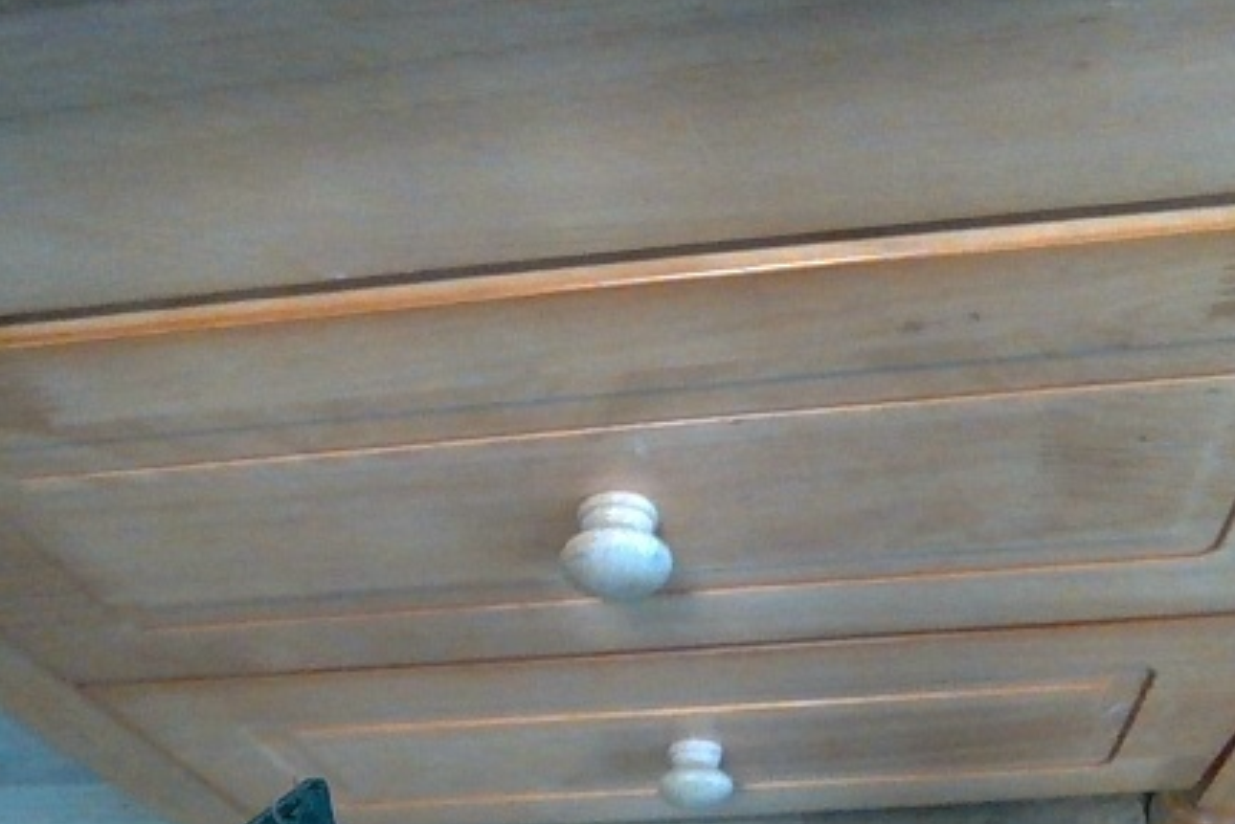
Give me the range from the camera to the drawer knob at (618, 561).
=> 25.5 cm
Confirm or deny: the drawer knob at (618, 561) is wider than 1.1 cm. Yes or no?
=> yes
